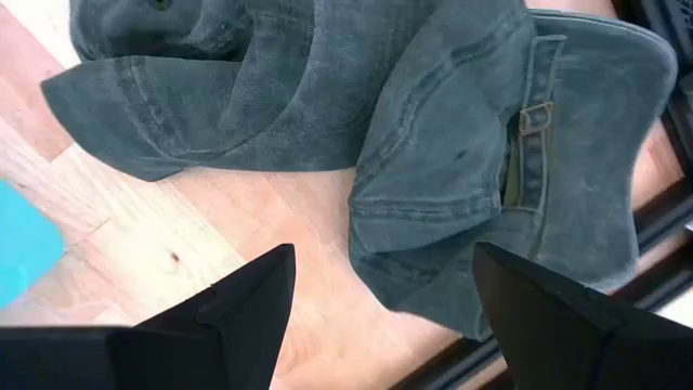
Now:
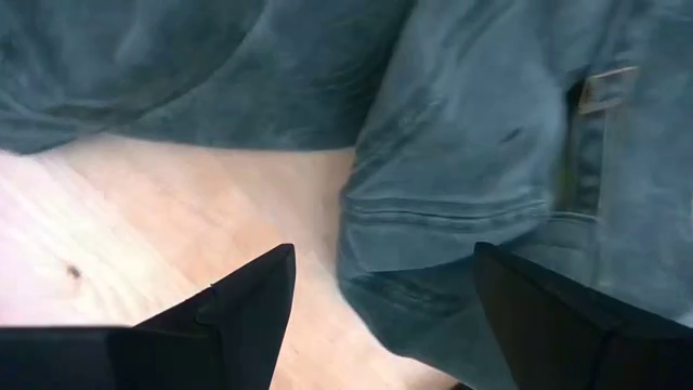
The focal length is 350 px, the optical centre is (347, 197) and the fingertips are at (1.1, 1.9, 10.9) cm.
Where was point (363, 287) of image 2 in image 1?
[368, 265]
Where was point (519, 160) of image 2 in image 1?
[469, 172]
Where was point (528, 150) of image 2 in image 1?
[475, 164]
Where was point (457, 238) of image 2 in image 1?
[431, 227]
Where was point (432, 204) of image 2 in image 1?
[410, 203]
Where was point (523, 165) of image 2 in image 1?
[473, 174]
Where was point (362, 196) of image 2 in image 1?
[362, 199]
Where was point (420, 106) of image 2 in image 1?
[392, 141]
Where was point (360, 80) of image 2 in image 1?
[356, 124]
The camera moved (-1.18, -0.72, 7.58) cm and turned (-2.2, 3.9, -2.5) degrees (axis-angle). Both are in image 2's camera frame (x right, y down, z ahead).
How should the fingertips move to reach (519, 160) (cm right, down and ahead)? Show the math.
Same point in image 1: (469, 172)
Lens distortion: small
With the camera's turn undone = (469, 172) rotated by (2.2, -3.9, 2.5) degrees = (444, 164)
Shift in x = 444 - 519 = -75 px
Pixels from centre = 444 - 347 = 97 px
Depth = (focal length × move right - pixels from centre × move ahead) / shift = (350 × (-1.18) - 97 × 7.58) / (-75) = (-413 - 735.26) / (-75) = -1148.26 / (-75) = 15.3 cm
Right of the camera = (x - centre x) × depth / focal length = (519 - 347) × 15.3 / 350 = 7.5 cm
Down from the camera = (y - centre y) × depth / focal length = (160 - 197) × 15.3 / 350 = -1.6 cm
From the fingertips = (right, down, depth) - fingertips = (7.5, -1.6, 15.3) - (1.1, 1.9, 10.9) = (6.4, -3.5, 4.4) cm
Between the fingers? no
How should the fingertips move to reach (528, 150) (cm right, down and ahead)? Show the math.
Same point in image 1: (475, 164)
Lens distortion: small
With the camera's turn undone = (475, 164) rotated by (2.2, -3.9, 2.5) degrees = (451, 156)
Shift in x = 451 - 528 = -77 px
Pixels from centre = 451 - 347 = 104 px
Depth = (focal length × move right - pixels from centre × move ahead) / shift = (350 × (-1.18) - 104 × 7.58) / (-77) = (-413 - 788.32) / (-77) = -1201.32 / (-77) = 15.6 cm
Right of the camera = (x - centre x) × depth / focal length = (528 - 347) × 15.6 / 350 = 8.1 cm
Down from the camera = (y - centre y) × depth / focal length = (150 - 197) × 15.6 / 350 = -2.1 cm
From the fingertips = (right, down, depth) - fingertips = (8.1, -2.1, 15.6) - (1.1, 1.9, 10.9) = (7.0, -4.0, 4.7) cm
Between the fingers? no
